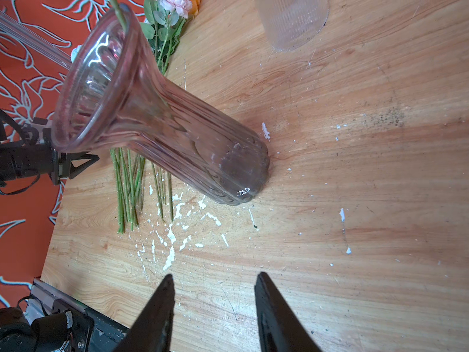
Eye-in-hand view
The sideways correction needed to align the end effector with the vase at x=120, y=105 is 5.0 centimeters left.
The forward offset of the vase at x=120, y=105 from the gripper's fingertips along the gripper's pointing direction is 4.9 centimeters.
Per the wrist feed, pointing the jaws at the vase at x=120, y=105 needs a move up.
